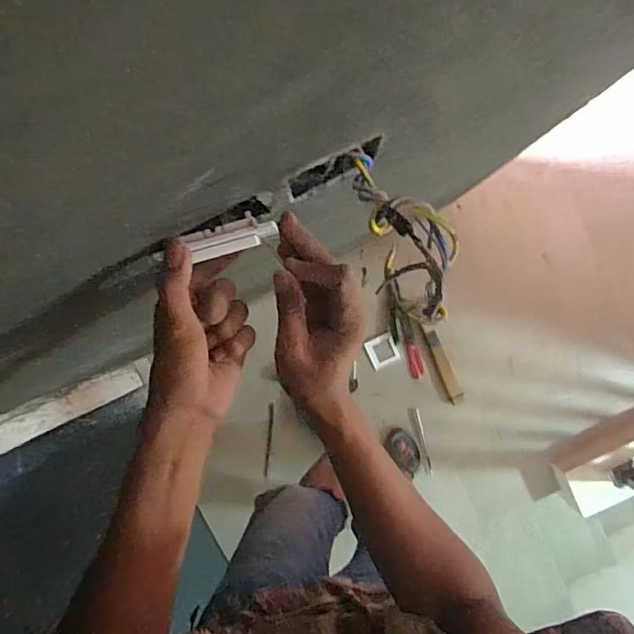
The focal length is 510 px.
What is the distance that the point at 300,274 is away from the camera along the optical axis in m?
0.381

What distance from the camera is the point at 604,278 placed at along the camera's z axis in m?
1.398

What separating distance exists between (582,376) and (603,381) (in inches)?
2.26

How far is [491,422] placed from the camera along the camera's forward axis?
1421mm

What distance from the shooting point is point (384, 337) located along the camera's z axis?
1414mm

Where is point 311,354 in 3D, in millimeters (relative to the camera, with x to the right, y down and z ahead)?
(-4, 29, 389)

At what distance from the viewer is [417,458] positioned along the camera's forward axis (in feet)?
4.642

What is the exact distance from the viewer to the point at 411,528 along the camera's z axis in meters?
0.427

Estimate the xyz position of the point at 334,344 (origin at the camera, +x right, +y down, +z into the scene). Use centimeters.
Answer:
(1.4, 2.2, 39.3)

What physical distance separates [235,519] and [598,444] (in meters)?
1.047

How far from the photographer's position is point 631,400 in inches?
54.73

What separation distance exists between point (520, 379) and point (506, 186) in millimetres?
549

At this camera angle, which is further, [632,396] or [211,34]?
[632,396]

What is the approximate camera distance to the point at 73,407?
0.978 m

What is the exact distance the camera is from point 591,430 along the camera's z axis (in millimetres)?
1408

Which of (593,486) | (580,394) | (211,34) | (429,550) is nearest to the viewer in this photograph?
(429,550)

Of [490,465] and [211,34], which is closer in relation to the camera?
[211,34]

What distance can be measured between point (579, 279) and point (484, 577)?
119.9cm

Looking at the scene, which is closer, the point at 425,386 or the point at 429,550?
the point at 429,550

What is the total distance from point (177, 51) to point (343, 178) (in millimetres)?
261

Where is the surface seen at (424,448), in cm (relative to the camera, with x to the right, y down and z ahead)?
(30.8, 37.9, 142.1)

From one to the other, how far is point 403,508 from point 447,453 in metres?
1.047

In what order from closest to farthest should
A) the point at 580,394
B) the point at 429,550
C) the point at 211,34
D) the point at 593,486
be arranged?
the point at 429,550, the point at 211,34, the point at 593,486, the point at 580,394
